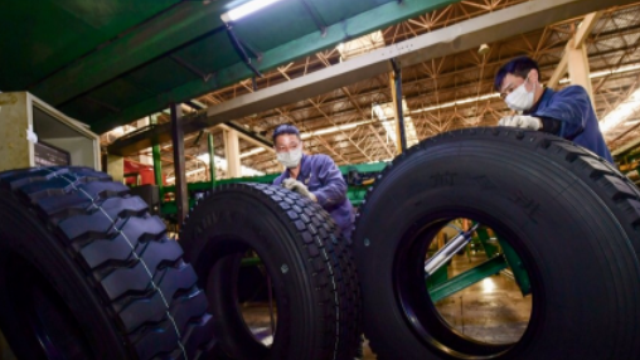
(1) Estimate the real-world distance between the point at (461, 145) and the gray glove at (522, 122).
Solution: 0.33 m
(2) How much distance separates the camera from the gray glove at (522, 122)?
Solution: 1.42 m
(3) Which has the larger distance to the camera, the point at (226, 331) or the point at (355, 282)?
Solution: the point at (226, 331)
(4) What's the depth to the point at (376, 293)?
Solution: 1.47 m
